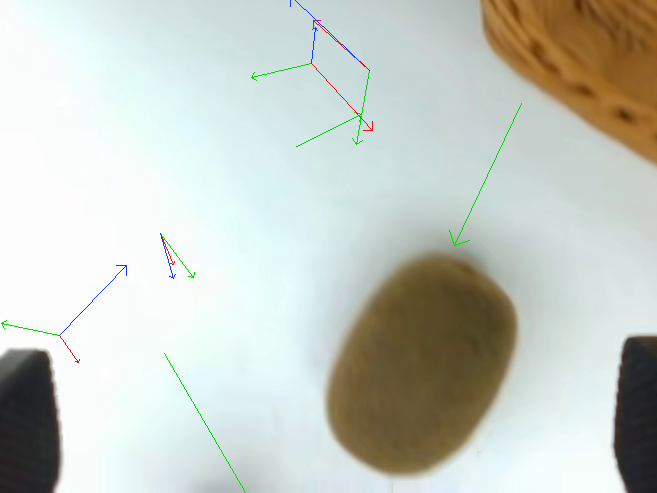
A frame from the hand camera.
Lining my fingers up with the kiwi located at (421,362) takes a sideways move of 1.4 in to the right.
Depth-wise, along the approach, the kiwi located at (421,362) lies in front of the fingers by 5.3 in.
